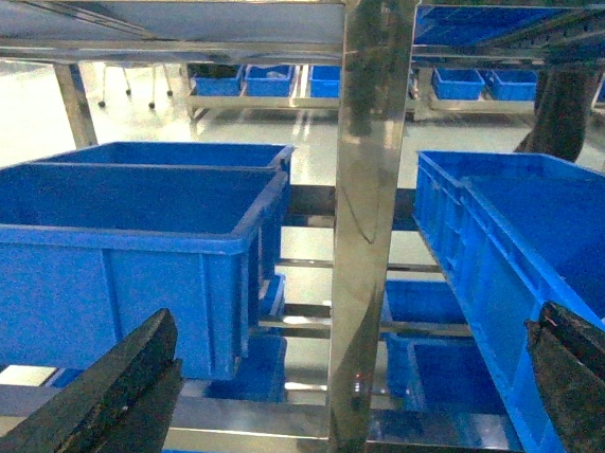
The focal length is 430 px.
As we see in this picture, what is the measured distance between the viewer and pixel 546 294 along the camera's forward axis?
353 millimetres

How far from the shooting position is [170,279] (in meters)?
0.422

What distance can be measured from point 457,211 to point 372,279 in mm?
403

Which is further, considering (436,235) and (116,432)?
(436,235)

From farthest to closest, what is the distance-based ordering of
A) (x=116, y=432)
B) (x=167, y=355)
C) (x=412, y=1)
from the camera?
(x=412, y=1)
(x=167, y=355)
(x=116, y=432)

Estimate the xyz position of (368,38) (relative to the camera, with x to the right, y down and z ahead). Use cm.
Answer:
(3.5, -10.0, 22.6)

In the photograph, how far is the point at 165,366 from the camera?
0.308ft

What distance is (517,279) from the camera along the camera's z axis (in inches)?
16.53

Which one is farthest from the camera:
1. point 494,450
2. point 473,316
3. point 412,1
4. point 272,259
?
point 272,259

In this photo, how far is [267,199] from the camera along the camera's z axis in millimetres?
537

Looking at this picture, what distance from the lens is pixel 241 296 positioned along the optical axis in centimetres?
44.8

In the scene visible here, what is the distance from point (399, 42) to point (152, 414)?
211 millimetres

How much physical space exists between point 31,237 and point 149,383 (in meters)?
0.399

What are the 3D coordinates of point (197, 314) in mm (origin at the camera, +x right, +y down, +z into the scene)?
(-105, 89, 434)

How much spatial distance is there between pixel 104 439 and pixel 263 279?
55.4cm

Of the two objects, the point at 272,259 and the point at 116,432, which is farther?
the point at 272,259

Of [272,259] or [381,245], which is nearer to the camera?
[381,245]

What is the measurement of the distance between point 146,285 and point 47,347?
151mm

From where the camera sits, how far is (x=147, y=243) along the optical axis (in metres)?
0.402

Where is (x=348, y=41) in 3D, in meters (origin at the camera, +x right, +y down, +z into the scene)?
(0.026, -0.104, 0.239)

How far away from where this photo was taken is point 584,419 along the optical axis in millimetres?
80

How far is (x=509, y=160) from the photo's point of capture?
1.028 metres

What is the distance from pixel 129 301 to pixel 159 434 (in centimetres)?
37.5
